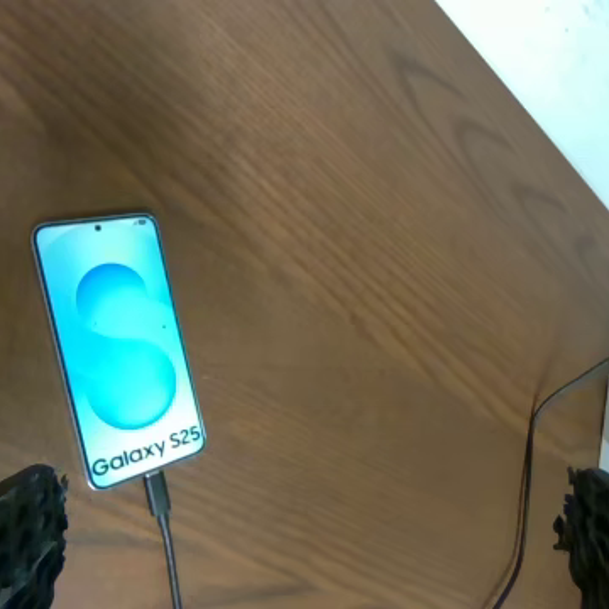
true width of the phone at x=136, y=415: 6.7 centimetres
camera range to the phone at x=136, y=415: 30.9 centimetres
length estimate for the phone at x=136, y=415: 14.5 centimetres
